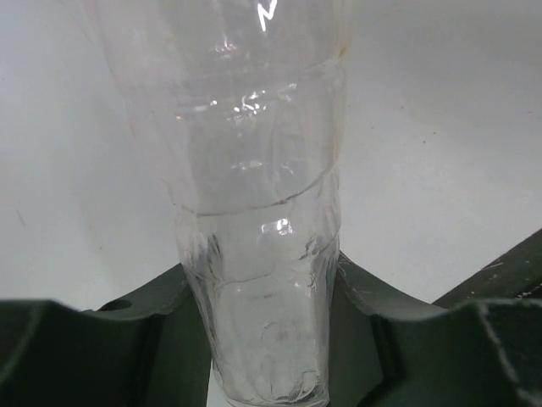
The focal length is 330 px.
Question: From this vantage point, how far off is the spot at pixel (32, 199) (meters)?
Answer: 0.378

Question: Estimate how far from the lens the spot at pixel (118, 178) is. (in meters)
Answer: 0.346

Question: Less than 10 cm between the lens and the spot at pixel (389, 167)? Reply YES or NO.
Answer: NO

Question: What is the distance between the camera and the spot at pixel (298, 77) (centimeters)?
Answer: 29.7

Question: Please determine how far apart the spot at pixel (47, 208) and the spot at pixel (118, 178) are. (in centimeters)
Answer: 9.9

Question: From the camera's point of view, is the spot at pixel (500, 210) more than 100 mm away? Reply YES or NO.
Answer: YES

